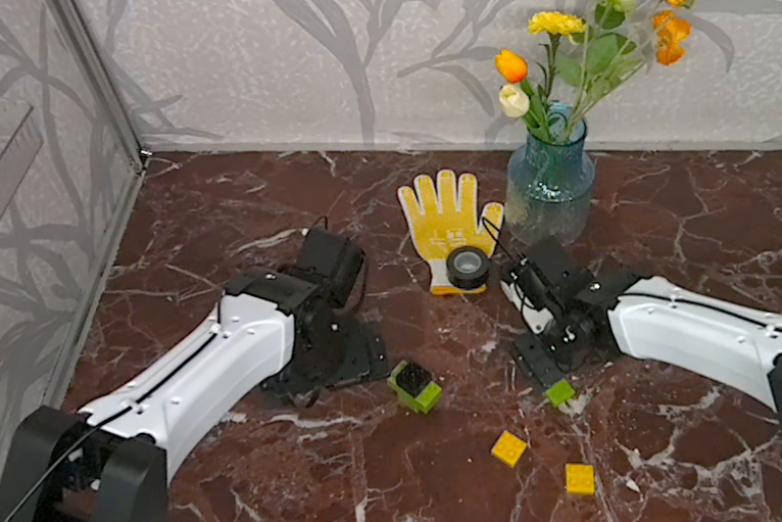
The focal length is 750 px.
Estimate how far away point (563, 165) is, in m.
1.032
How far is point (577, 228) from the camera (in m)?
1.122
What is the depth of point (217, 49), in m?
1.126
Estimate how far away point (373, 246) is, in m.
1.112
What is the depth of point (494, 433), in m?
0.923
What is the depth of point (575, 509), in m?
0.868
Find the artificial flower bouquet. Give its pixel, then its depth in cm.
(582, 65), 96.8 cm
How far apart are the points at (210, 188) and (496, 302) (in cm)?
49.8
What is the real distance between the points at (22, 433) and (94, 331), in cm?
61.9
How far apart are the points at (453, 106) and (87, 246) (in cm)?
60.4
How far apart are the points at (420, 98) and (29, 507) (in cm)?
85.7
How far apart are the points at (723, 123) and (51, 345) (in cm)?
108.1
